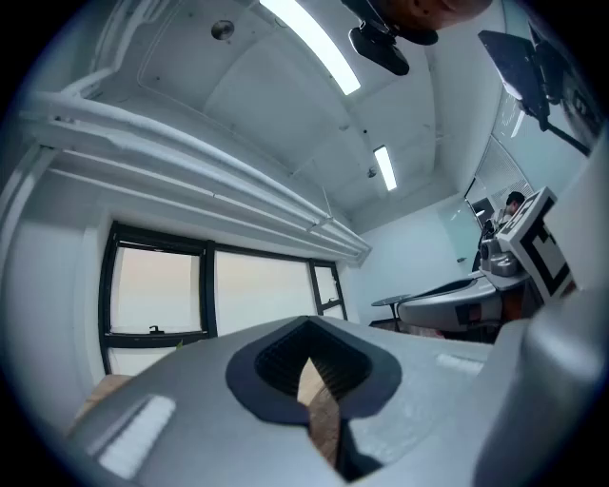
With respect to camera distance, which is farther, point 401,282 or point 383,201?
point 383,201

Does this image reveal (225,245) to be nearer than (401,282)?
Yes

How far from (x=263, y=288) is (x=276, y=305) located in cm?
27.9

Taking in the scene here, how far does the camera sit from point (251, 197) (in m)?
1.129

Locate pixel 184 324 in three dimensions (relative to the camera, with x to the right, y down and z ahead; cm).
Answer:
(-101.1, 64.9, 88.9)

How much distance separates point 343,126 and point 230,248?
7.270 ft

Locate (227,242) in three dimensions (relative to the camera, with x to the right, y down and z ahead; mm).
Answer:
(-803, -46, 1367)

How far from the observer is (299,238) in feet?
6.512

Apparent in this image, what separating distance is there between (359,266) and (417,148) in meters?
2.973

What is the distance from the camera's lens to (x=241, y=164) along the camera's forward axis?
848 mm

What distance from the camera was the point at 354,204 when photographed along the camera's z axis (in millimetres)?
3637

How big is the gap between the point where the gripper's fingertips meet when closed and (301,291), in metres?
2.103

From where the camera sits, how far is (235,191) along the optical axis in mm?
1020

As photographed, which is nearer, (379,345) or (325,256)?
(379,345)

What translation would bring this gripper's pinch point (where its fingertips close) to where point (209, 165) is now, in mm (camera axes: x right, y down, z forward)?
(-666, -611, 686)

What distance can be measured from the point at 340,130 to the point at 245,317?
270.9cm

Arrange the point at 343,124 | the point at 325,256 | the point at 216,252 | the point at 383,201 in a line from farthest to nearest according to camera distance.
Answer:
the point at 383,201 > the point at 325,256 > the point at 343,124 > the point at 216,252

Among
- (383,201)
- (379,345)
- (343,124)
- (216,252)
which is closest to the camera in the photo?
(379,345)

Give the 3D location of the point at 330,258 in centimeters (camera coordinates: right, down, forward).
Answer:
(47.1, 22.9, 275.7)

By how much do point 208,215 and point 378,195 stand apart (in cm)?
367.2

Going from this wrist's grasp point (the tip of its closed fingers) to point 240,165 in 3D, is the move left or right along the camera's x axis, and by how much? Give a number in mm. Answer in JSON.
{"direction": "left", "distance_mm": 453}

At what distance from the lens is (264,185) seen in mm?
1030

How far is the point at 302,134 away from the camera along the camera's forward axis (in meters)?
1.754

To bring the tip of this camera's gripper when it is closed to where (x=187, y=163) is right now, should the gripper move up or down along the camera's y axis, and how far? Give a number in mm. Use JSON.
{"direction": "up", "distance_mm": 609}

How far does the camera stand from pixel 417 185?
2882 mm

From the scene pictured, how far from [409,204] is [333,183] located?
1967 mm

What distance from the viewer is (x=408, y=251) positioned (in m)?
2.815
